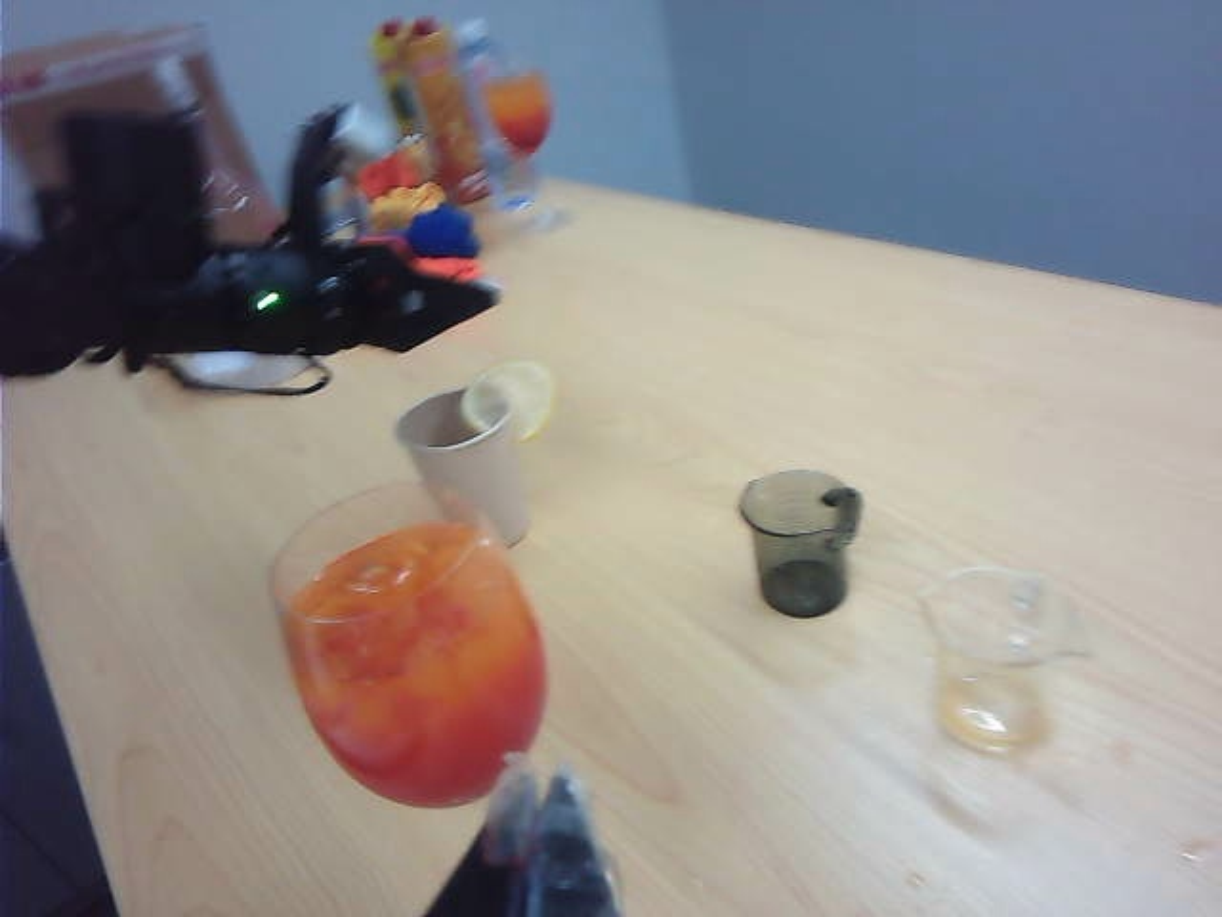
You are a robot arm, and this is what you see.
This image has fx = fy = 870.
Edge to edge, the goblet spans 0.072 m.
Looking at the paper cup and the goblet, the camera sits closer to the goblet.
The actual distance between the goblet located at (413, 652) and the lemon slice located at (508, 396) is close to 0.318 m.
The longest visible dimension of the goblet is 0.100 m.
